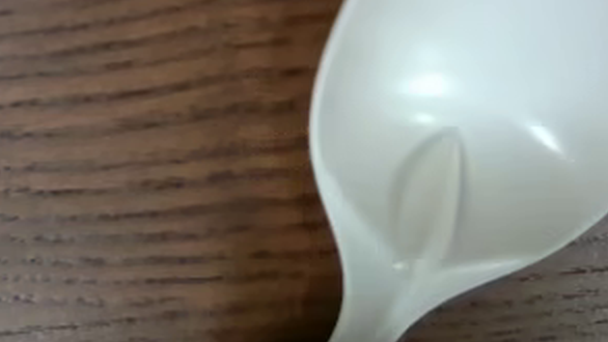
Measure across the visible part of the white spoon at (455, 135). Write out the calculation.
True size ≈ 4.0 cm
Opposite edges: (326, 49), (591, 225)
Size in pixels = √((591 - 326)² + (225 - 49)²) = 318 px
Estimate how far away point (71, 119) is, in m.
0.084
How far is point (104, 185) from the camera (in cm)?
8.8
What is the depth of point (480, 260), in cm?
8.7
